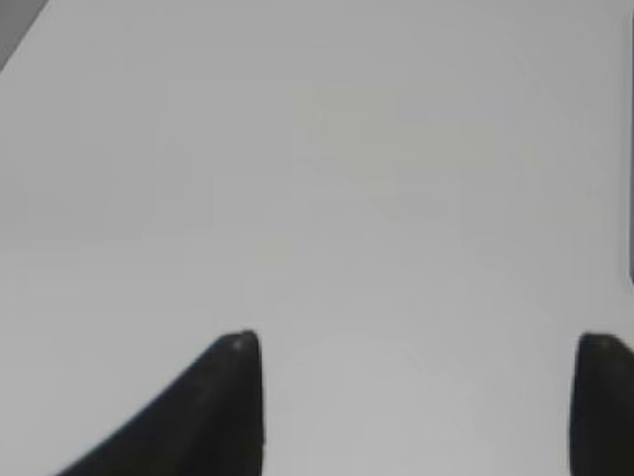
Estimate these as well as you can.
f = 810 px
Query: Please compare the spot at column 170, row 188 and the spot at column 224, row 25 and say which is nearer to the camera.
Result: the spot at column 170, row 188
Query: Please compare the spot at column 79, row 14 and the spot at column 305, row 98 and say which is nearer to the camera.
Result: the spot at column 305, row 98
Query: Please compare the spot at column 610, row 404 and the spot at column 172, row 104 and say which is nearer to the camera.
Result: the spot at column 610, row 404
